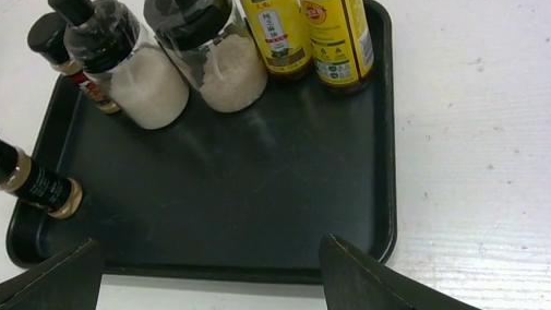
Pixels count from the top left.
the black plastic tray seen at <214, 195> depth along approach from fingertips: 15 cm
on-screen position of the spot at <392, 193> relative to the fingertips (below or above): above
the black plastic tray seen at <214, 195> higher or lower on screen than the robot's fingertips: higher
